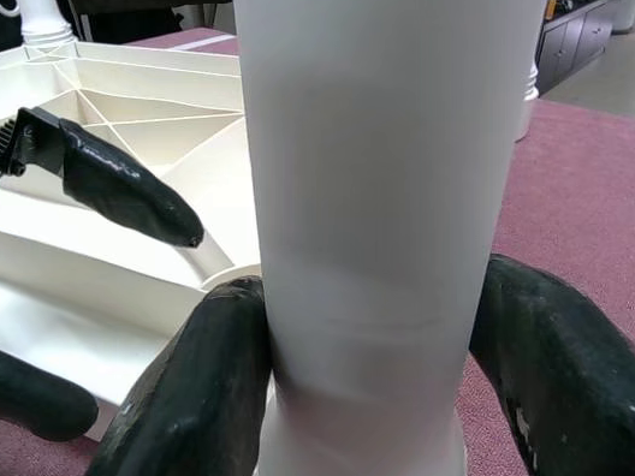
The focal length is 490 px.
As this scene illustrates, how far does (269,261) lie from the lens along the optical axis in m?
0.074

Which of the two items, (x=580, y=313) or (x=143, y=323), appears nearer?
(x=580, y=313)

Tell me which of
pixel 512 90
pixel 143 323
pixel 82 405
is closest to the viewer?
pixel 512 90

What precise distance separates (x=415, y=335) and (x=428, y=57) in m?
0.039

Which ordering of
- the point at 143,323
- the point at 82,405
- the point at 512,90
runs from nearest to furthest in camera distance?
the point at 512,90
the point at 82,405
the point at 143,323

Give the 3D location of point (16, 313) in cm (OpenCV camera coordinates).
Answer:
(-13.9, 3.5, 22.6)

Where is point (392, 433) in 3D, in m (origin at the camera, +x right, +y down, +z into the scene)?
(0.013, 0.033, 0.082)

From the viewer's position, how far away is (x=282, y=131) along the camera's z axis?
6.2 cm

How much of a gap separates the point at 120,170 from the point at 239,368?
13.5cm

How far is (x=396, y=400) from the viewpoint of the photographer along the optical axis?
0.256ft

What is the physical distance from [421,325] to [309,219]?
2.3cm

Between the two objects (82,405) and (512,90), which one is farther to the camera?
(82,405)

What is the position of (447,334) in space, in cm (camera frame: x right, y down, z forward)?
(2.0, 1.5, 7.4)

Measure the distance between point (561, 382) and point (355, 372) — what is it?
0.095ft

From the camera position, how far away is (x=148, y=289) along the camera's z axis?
0.637 feet

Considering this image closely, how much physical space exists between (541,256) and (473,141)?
274 mm

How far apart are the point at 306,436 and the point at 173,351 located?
32 mm

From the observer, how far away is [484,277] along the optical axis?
8.1 cm

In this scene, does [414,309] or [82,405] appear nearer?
[414,309]

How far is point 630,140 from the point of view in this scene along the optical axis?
44.8 cm

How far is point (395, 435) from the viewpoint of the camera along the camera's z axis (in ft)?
0.270

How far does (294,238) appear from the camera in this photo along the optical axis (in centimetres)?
6.7

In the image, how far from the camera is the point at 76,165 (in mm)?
180
